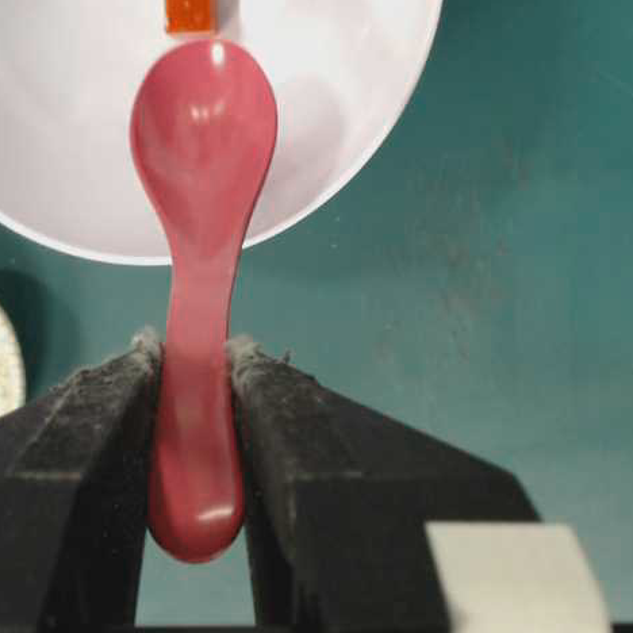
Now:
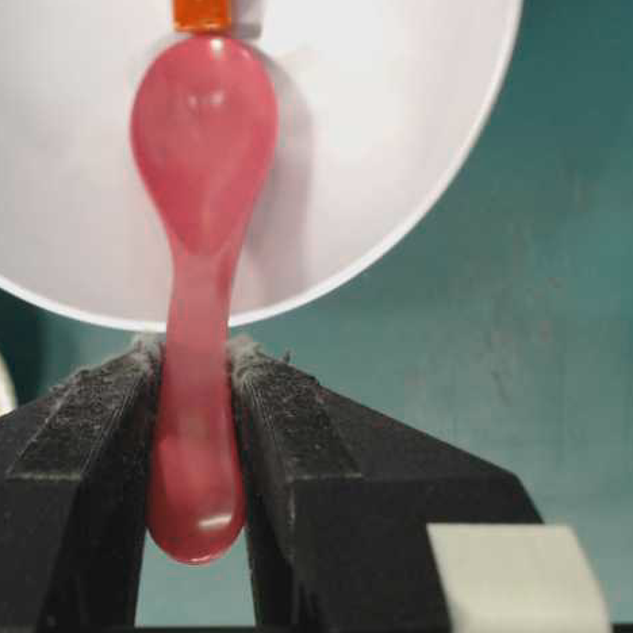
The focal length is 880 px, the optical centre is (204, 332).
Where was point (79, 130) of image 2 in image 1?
[83, 115]
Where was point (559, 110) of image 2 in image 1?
[495, 95]
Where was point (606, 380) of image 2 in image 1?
[551, 335]
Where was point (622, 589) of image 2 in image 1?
[580, 532]
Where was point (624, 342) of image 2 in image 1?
[564, 299]
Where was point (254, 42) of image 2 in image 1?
[234, 39]
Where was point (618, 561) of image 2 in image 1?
[574, 506]
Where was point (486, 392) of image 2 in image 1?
[446, 350]
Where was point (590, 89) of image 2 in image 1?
[520, 77]
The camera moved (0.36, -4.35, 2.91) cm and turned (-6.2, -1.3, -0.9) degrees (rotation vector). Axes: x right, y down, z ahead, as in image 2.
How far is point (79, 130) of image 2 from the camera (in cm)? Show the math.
In image 1: (83, 115)
Lens distortion: small
With the camera's turn undone = (83, 115) rotated by (6.2, 1.3, 0.9) degrees = (104, 10)
Parallax in y = 10 − 130 = -120 px
Pixels from centre = 10 − 332 = -322 px
Depth = (focal length × move down − pixels from centre × move ahead) ÷ parallax = (880 × (-4.35) − (-322) × 2.91) ÷ (-120) = (-3828 − (-937.02)) ÷ (-120) = -2890.98 ÷ (-120) = 24.1 cm
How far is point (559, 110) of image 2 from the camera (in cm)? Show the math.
In image 1: (495, 95)
Lens distortion: small
With the camera's turn undone = (495, 95) rotated by (6.2, 1.3, 0.9) degrees = (533, -8)
Parallax in y = -8 − 110 = -118 px
Pixels from centre = -8 − 332 = -340 px
Depth = (focal length × move down − pixels from centre × move ahead) ÷ parallax = (880 × (-4.35) − (-340) × 2.91) ÷ (-118) = (-3828 − (-989.4)) ÷ (-118) = -2838.6 ÷ (-118) = 24.1 cm
